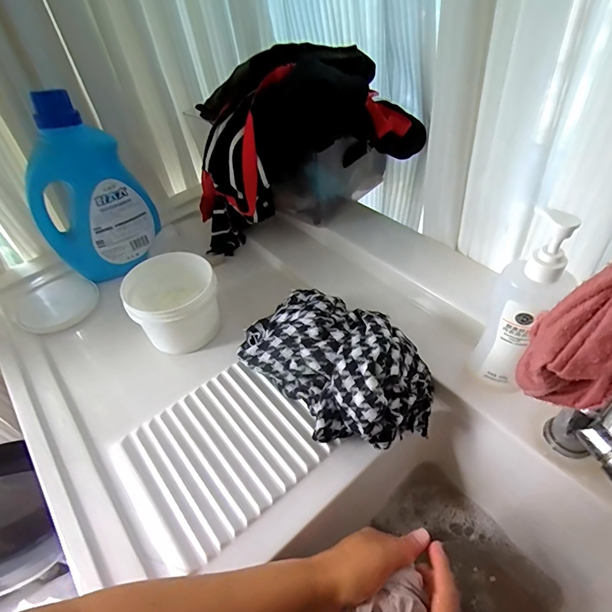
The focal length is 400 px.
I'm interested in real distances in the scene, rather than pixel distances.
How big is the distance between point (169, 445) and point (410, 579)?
31.0 cm

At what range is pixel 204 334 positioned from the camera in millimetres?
560

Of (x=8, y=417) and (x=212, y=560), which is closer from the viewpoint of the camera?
(x=212, y=560)

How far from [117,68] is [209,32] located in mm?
198

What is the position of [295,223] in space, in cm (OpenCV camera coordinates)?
(-1.8, -14.3, 69.4)

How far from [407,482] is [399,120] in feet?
1.66

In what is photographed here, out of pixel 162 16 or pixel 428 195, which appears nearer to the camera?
pixel 428 195

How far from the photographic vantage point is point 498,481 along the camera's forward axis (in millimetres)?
495

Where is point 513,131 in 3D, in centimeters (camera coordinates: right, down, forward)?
(22.4, -18.8, 43.0)

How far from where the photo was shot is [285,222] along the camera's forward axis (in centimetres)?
70.1

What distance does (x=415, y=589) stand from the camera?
1.185ft

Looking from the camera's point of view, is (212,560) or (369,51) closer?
(212,560)

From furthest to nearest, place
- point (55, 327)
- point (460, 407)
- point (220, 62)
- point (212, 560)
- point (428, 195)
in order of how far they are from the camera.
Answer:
point (220, 62) → point (55, 327) → point (428, 195) → point (460, 407) → point (212, 560)

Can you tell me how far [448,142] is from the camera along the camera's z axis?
49.2cm

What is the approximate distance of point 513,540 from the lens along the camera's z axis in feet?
1.65

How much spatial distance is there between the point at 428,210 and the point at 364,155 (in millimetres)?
170

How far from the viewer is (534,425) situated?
449mm

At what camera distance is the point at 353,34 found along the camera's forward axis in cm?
64.8

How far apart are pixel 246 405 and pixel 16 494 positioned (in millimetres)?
671

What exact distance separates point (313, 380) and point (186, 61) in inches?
23.81

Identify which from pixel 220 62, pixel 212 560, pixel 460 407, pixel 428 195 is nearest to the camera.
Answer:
pixel 212 560

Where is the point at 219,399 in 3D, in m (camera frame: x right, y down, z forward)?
(-0.117, 0.126, 0.541)

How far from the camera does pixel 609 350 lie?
24.5 cm
